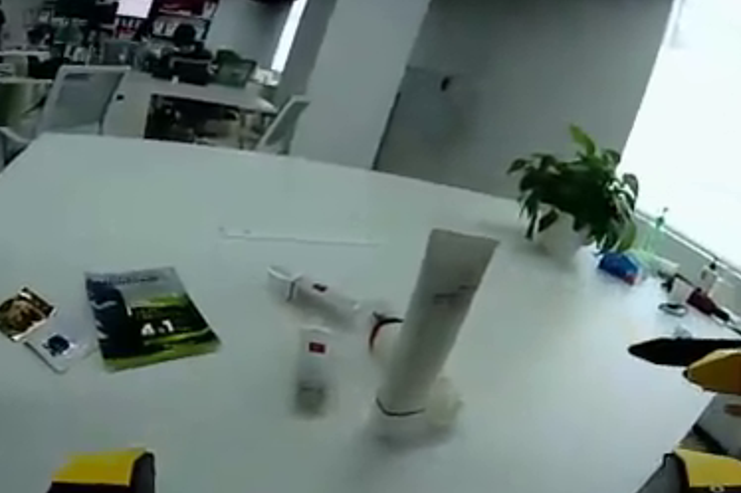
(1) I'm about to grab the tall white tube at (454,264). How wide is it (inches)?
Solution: 1.7 inches
